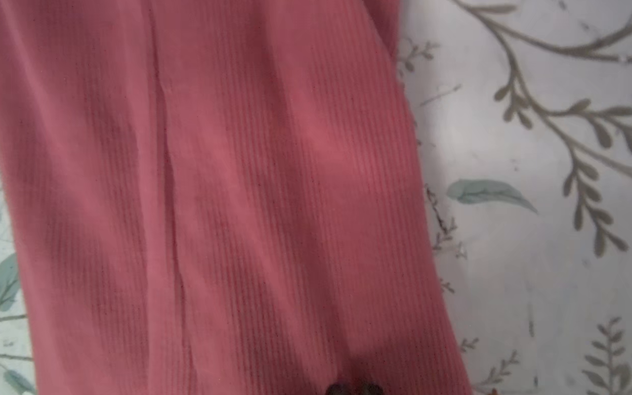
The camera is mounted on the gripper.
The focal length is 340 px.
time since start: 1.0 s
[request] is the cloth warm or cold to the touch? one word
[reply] unknown
[request] Compute the depth of the point at 215,179 in camera coordinates. (Unit: inches) Roughly is fine.
[reply] Estimated at 4 inches.
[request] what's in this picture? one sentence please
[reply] a ribbed reddish-pink cloth is lying on a pale surface with a leaf and branch pattern.
[request] How far does the point at 235,95 lie from the point of view of this shot? (Unit: inches) Roughly is fine.
[reply] Its depth is about 4 inches.
[request] How far does the camera sit from the point at 444,193? (Unit: inches) Roughly is fine.
[reply] About 4 inches from the camera.
[request] Camera distance of the point at 137,369? (Unit: inches) Roughly is fine.
[reply] The depth is 4 inches.
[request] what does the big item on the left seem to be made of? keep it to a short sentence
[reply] it looks like ribbed fabric, maybe corduroy.
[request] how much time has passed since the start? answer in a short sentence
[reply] 1.0 s has passed since the start.
